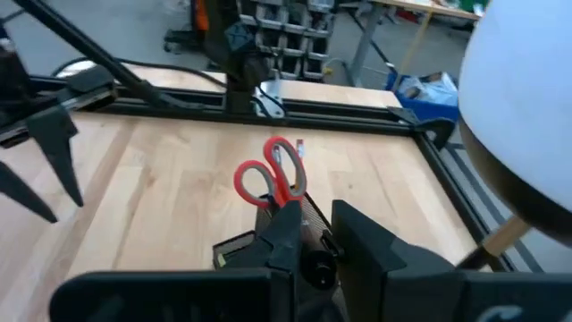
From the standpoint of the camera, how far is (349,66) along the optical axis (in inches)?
103.89

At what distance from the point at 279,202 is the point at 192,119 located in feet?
1.05

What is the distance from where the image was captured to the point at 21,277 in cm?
30.1

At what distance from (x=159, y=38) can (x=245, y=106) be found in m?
2.31

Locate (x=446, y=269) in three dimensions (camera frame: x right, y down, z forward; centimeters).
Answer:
(3.2, 2.2, 5.8)

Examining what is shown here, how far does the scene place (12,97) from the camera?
0.22 m

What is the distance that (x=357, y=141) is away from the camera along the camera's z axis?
1.838 feet

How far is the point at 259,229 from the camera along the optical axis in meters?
0.32

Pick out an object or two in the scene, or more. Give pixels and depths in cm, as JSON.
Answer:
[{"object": "scissors", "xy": [271, 179], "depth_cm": 28.8}]

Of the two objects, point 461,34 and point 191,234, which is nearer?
point 191,234

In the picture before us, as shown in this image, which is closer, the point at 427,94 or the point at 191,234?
the point at 191,234

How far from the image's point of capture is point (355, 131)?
57.8cm

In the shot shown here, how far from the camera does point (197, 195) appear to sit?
412mm

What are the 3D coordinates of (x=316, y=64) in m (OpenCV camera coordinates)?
(0.224, -0.729, 2.169)

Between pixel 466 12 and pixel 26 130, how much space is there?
2.34 m

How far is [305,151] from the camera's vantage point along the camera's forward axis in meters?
0.52

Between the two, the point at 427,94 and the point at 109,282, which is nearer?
the point at 109,282

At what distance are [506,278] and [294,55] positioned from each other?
7.126 feet
